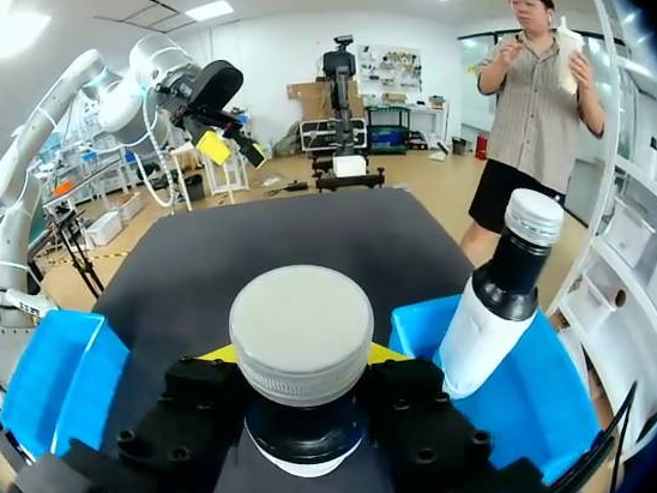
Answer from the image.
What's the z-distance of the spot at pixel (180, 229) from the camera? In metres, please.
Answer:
0.52m.
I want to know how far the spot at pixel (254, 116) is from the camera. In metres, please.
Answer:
3.64m.
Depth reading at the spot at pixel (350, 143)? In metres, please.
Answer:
2.38m.
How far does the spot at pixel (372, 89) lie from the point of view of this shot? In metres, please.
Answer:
3.64m.
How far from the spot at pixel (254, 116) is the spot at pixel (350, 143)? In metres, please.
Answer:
2.19m.
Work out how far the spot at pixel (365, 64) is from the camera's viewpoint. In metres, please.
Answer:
3.37m.
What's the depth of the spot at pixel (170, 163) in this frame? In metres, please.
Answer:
3.28m.
